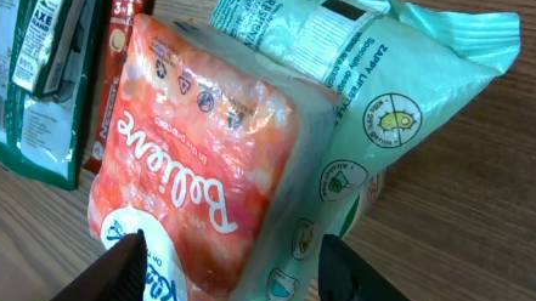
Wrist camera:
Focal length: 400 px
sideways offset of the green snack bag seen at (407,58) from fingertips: right 4.0 cm
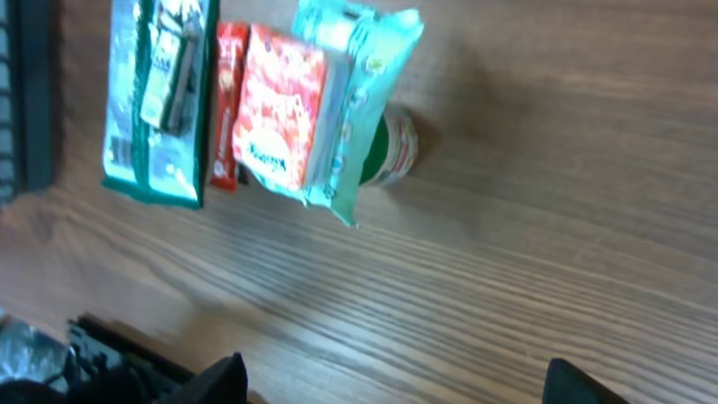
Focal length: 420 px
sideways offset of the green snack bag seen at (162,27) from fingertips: left 20.8 cm
